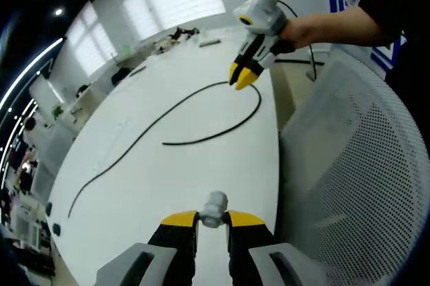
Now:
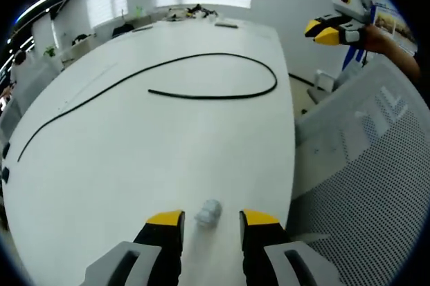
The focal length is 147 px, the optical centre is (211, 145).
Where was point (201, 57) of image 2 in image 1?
[196, 94]
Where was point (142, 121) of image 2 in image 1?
[168, 170]
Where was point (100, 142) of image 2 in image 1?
[143, 191]
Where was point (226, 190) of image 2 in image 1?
[233, 204]
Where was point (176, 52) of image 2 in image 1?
[175, 95]
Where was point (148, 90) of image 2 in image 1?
[163, 144]
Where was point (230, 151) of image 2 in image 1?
[232, 177]
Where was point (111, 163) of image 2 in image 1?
[156, 203]
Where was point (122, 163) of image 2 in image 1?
[164, 202]
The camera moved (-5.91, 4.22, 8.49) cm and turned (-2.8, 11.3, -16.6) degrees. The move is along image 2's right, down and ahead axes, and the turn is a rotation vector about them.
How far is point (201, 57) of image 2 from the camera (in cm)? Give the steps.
Same point in image 1: (196, 94)
Lens distortion: too large to triangulate
Depth by eye: about 38.3 cm
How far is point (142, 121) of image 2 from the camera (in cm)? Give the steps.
Same point in image 1: (168, 170)
Lens distortion: too large to triangulate
Depth by eye: about 22.6 cm
